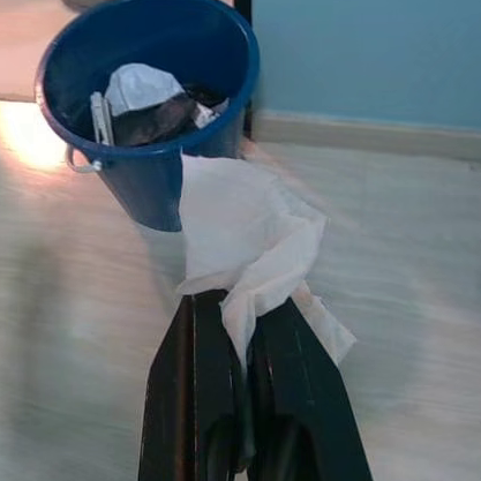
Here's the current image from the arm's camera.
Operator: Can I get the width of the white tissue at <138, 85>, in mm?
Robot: Just about 70 millimeters.
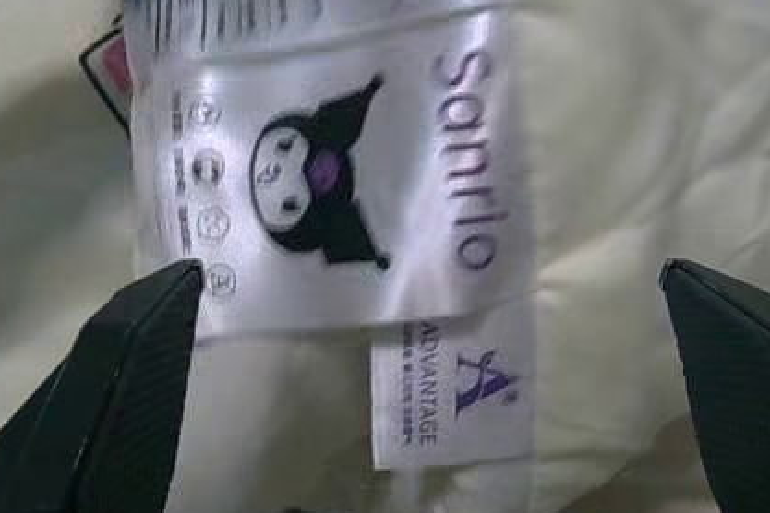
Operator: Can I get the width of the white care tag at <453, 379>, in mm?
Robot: Just about 33 millimeters.
